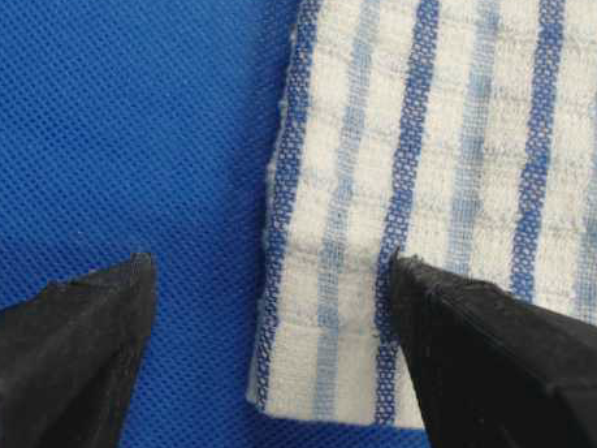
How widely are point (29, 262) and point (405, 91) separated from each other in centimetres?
8.4

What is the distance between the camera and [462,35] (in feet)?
0.577

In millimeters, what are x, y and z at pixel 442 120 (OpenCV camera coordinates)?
(30, -22, 176)

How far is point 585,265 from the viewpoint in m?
0.179

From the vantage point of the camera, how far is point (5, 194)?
0.160 m

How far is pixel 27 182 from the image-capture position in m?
0.161

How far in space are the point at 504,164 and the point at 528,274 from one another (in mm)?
23

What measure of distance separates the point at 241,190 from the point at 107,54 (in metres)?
0.039

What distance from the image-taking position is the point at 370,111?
0.563 feet

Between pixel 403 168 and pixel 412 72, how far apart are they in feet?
0.067

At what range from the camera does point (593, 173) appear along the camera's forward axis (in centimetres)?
18.1

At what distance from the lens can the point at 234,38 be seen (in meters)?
0.172

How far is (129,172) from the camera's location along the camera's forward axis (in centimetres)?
16.5

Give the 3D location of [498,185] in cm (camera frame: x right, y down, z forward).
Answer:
(4.2, -0.8, 17.7)

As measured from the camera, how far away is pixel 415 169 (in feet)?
0.568

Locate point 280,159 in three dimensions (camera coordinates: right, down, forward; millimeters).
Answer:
(-4, -13, 165)

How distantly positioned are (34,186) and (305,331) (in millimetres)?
61

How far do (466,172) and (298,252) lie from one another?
0.133 ft
